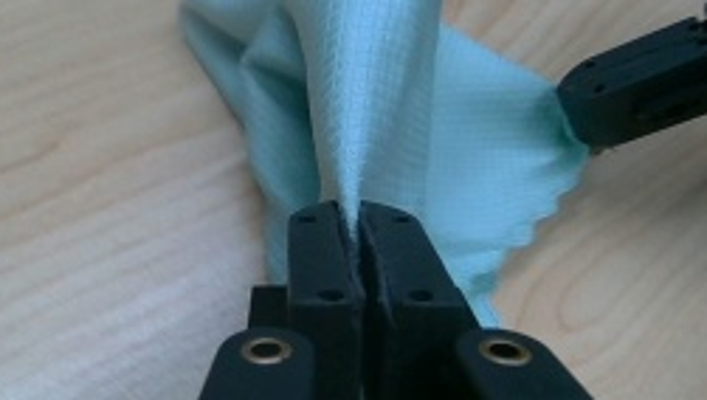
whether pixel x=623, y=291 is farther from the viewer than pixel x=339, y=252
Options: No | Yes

Yes

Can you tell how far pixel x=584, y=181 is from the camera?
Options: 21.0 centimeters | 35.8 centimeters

21.0 centimeters

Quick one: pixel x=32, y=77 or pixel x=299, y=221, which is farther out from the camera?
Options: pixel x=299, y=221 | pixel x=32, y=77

pixel x=32, y=77

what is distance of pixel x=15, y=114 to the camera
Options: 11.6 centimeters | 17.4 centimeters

17.4 centimeters

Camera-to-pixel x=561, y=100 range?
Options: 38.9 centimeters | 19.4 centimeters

19.4 centimeters

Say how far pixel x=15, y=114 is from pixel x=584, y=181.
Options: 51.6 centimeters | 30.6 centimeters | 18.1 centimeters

18.1 centimeters

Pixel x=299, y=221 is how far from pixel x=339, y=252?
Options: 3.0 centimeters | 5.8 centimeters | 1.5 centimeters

1.5 centimeters

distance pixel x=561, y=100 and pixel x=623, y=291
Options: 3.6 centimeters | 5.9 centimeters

5.9 centimeters

